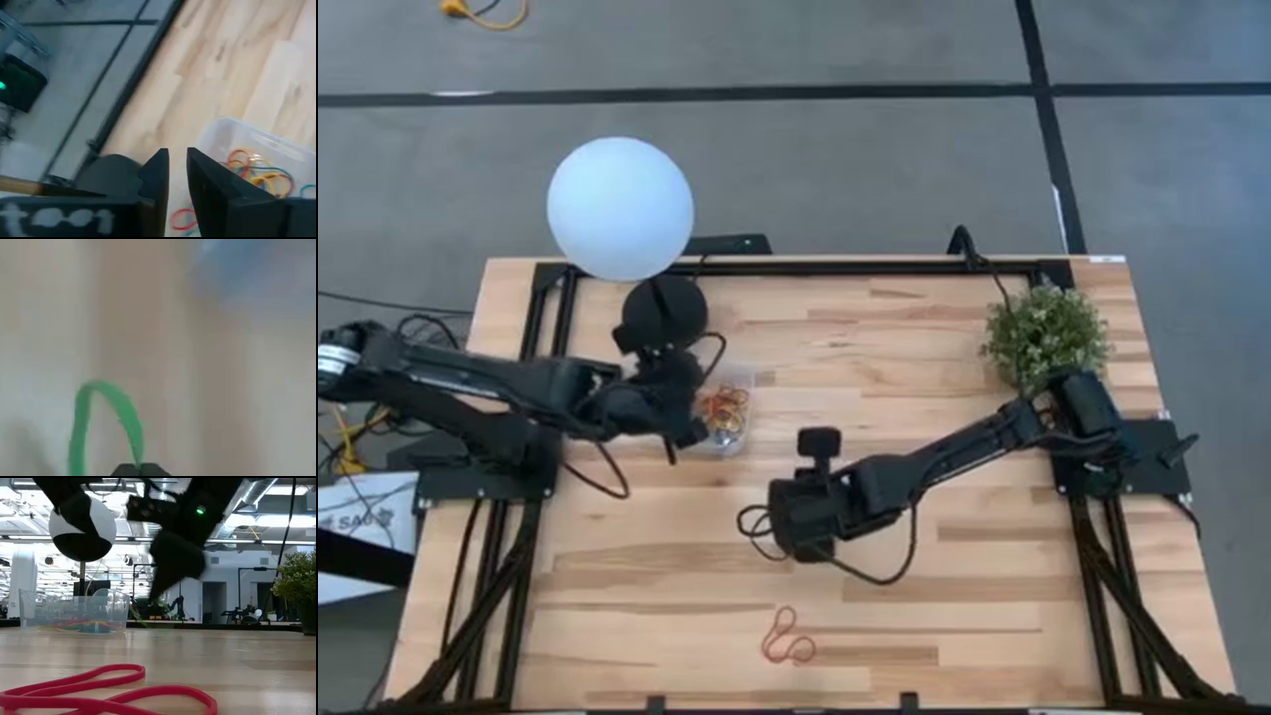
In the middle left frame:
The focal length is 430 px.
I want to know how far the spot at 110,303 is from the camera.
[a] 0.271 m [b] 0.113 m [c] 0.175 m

[c]

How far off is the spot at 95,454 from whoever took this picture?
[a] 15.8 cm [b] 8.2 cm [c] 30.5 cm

[a]

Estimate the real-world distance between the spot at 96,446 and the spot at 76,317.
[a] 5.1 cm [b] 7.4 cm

[a]

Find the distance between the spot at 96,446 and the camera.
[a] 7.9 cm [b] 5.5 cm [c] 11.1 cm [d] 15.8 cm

[d]

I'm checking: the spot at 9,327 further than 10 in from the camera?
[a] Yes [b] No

[b]

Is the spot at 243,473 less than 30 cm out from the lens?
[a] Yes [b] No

[a]

